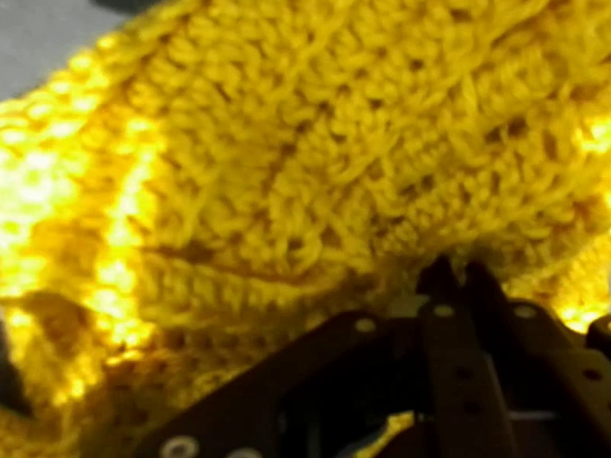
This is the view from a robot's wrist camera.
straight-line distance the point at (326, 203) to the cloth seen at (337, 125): 20 millimeters
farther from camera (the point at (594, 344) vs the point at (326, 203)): the point at (326, 203)
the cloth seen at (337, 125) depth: 132 millimeters
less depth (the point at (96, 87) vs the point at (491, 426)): the point at (491, 426)
